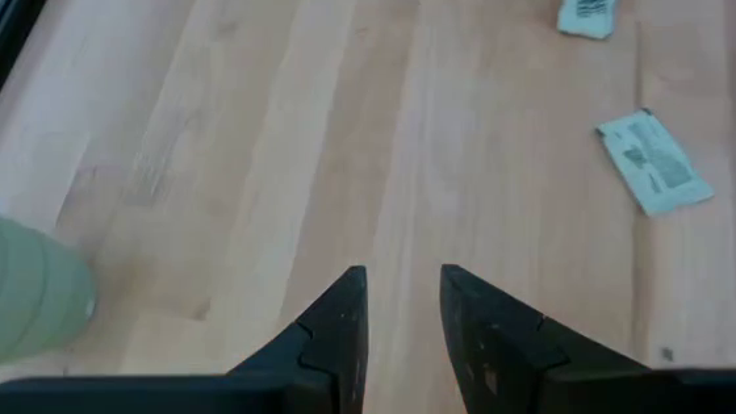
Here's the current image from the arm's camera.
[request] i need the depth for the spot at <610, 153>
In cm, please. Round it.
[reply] Approximately 24 cm
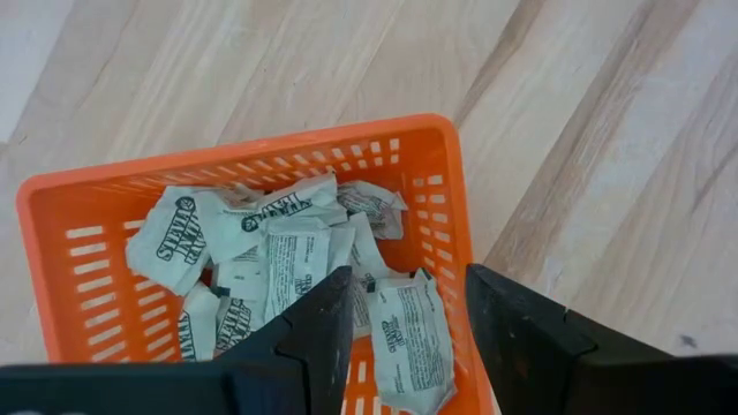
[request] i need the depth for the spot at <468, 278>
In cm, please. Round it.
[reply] Approximately 10 cm
